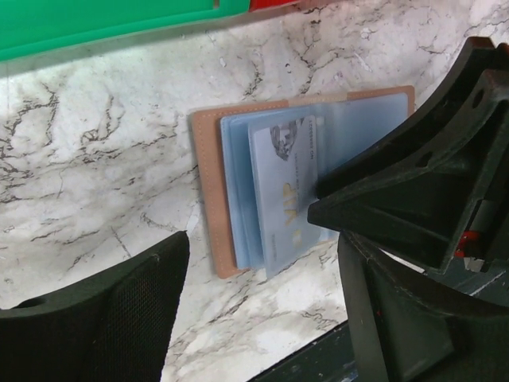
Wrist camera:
In the left-right direction, how far is the brown card holder at <205, 117> from the fingers? Roughly is fine. Tell me briefly.
Best guess: 33 millimetres to the left.

Determine the axial distance between the fingertips and the brown card holder at <205, 117>. Roughly is fine. Tell me briefly.
Approx. 73 millimetres.

